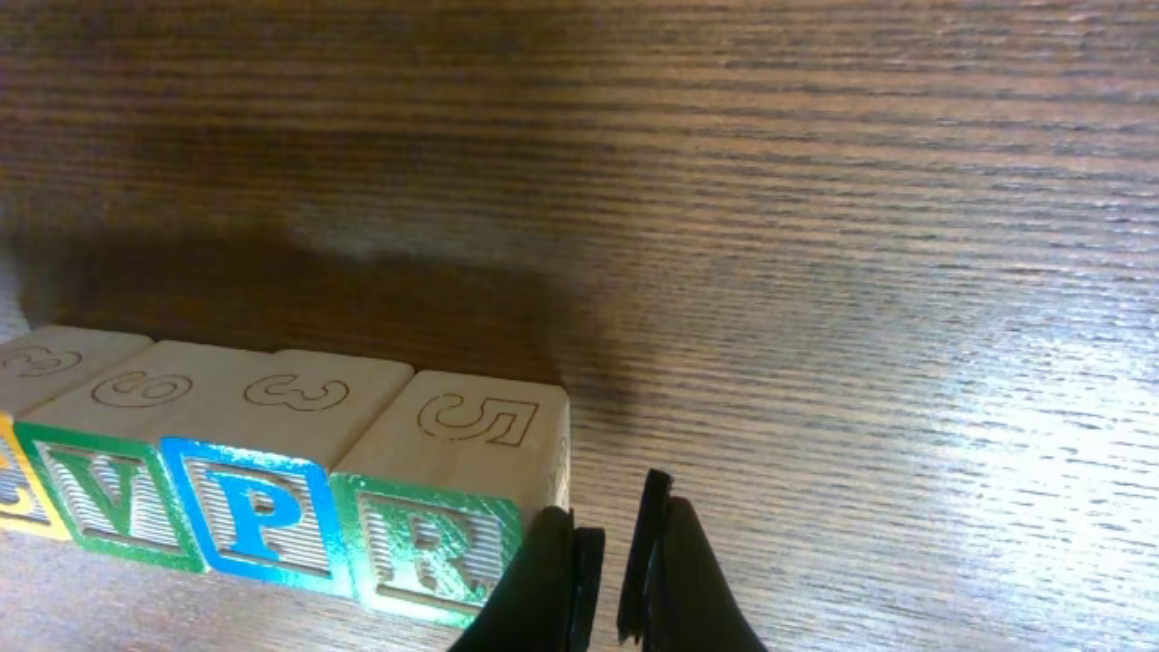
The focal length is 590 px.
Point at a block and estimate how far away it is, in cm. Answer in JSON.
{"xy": [448, 477], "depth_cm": 8.5}
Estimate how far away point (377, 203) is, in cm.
10.0
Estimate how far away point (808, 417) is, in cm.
10.0
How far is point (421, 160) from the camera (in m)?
0.095
